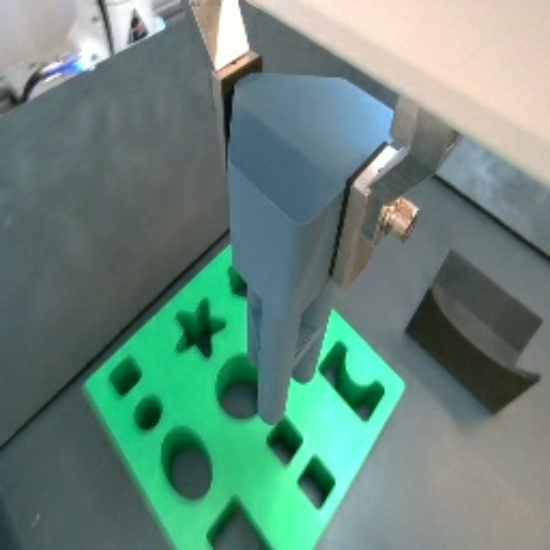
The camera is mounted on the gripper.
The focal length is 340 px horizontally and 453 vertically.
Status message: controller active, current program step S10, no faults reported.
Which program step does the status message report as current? The current program step is S10.
How much distance separates the camera from pixel (308, 422)? I need it in centimeters. ~31.6 cm.
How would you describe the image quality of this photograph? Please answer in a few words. Slightly soft, low resolution
For this image, is the green board at (153, 398) less than 45 cm away from the camera? Yes or no? Yes.
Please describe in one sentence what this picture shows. A robotic gripper holds a blue-grey object with prongs above a green board containing variously shaped holes, while a dark block with a curved cutout lies on the grey surface nearby.
Pixel (291, 482) or pixel (437, 499): which one is farther away from the camera? Pixel (437, 499).
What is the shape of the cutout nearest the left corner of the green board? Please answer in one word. Square
What distance separates pixel (484, 527) from the camera? I need it in centimeters. ~32.7 cm.
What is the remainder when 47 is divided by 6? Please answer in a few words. The remainder is five.
